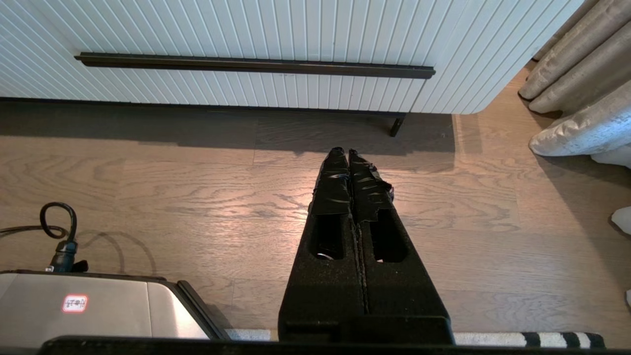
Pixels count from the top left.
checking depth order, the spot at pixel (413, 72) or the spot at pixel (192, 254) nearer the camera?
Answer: the spot at pixel (413, 72)
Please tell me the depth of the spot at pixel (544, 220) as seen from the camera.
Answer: approx. 69.9 cm
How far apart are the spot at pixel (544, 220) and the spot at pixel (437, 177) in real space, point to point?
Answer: approx. 24.9 cm
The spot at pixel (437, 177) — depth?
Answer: approx. 73.6 cm
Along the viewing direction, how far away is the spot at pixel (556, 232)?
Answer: approx. 68.9 cm
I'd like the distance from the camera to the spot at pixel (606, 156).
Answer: approx. 71.5 cm
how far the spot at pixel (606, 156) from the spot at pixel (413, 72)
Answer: approx. 54.8 cm
